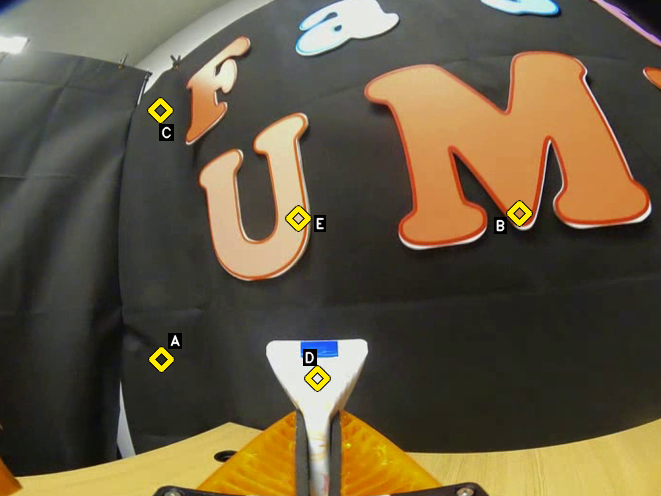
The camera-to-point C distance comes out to 0.73 m.
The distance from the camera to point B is 0.33 m.
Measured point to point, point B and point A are 0.72 m apart.
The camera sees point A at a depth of 0.55 m.
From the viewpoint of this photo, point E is 0.50 m away.
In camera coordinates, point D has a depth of 0.14 m.
